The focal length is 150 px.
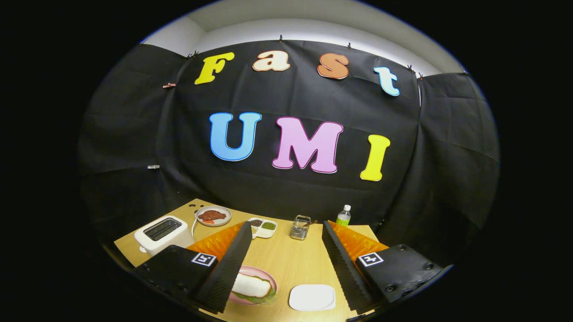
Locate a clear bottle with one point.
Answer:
[344, 216]

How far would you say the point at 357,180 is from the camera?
2.623 ft

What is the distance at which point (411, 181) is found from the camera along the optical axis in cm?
73.2

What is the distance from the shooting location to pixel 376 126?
73.4 centimetres

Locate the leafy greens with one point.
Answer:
(264, 298)

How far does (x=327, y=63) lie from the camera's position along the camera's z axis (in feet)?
2.263

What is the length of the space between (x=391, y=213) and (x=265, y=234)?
893 millimetres

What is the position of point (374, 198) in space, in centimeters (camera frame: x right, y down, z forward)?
(53.6, 23.6, 81.8)

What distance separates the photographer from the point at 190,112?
2.578ft

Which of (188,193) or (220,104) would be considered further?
(188,193)

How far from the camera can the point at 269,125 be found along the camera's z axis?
2.538ft

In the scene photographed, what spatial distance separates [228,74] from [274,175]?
0.836 metres

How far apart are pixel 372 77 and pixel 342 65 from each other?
0.213 m

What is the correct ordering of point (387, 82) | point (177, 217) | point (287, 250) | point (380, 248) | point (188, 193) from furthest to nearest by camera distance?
1. point (188, 193)
2. point (387, 82)
3. point (177, 217)
4. point (287, 250)
5. point (380, 248)

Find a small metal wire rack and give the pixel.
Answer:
(300, 227)

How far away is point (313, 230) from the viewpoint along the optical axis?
0.697m

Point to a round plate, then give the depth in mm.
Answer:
(214, 216), 674 mm

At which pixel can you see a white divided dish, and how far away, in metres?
(263, 227), 0.663 metres

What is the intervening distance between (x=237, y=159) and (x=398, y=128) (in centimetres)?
102.4

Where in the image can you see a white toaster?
[161,234]

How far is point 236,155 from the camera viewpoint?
812mm

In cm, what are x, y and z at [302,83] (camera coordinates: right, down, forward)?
(7.0, -55.0, 72.0)

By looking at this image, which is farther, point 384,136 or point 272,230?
point 384,136
